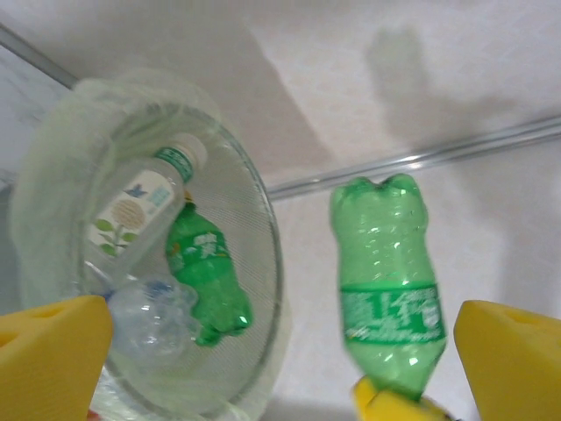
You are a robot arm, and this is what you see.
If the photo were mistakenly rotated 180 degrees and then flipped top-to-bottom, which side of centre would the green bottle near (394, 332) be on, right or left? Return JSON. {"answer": "left"}
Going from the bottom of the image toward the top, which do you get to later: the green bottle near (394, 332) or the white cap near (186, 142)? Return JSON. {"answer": "the white cap"}
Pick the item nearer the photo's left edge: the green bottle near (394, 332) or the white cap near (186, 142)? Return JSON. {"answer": "the white cap"}
